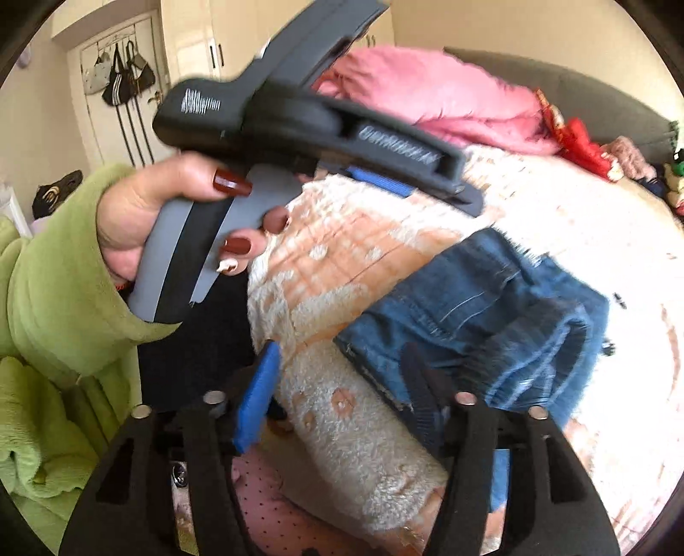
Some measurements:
Operator: Estimate the camera's range to the spot at column 162, row 175. (in inches) Digits only.
Robot: 3.3
Operator: How far does the camera sit from the spot at column 116, row 227 (inches)? Digits only.
Robot: 3.5
Operator: Estimate how far the spot at column 204, row 411 lies from the spot at column 162, row 175 in the physical scene. (in inches) Digits only.
Robot: 3.6
Operator: How far apart, point to point, are the spot at column 509, row 189 and the spot at column 147, row 241 (inches)? Digits only.
Robot: 20.7
Operator: hey which is further back, the spot at column 509, row 189 or the spot at column 147, row 241
Robot: spot at column 509, row 189
Operator: Between the spot at column 204, row 411 and the spot at column 462, row 284, which is at greater depth?
Robot: spot at column 462, row 284
Operator: In the actual world, the spot at column 116, row 227 is how far from the spot at column 478, row 82 (inches)? Digits only.
Robot: 31.9
Operator: Say the depth of the spot at column 478, row 82. (in inches) Digits only.
Robot: 19.1
